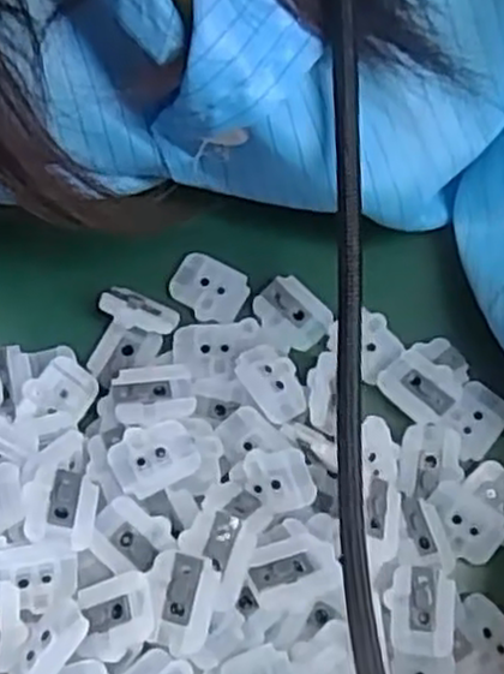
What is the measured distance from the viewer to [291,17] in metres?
0.19

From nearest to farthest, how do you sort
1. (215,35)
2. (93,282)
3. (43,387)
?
(215,35), (43,387), (93,282)

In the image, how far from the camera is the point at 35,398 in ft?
0.75

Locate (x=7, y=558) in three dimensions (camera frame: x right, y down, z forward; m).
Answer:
(-0.055, 0.050, 0.191)

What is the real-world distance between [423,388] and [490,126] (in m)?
0.07

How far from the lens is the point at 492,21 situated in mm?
201

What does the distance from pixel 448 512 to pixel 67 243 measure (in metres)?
0.13

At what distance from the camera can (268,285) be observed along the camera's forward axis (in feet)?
0.82

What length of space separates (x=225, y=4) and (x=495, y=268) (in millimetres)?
106

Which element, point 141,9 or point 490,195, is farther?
point 490,195

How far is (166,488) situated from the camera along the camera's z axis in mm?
213

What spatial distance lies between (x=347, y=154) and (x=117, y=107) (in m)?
0.06

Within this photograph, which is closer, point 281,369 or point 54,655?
point 54,655

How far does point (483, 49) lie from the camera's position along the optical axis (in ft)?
0.68

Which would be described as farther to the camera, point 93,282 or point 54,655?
point 93,282

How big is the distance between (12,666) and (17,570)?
2.1 cm

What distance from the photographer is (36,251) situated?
0.25 m

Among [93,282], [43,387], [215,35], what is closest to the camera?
[215,35]

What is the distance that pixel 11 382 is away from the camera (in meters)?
0.23

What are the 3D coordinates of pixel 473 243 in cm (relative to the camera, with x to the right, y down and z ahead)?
(6.3, -2.7, 24.7)

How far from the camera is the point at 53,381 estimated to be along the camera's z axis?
22.9cm

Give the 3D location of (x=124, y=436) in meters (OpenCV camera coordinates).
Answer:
(-0.033, 0.026, 0.218)
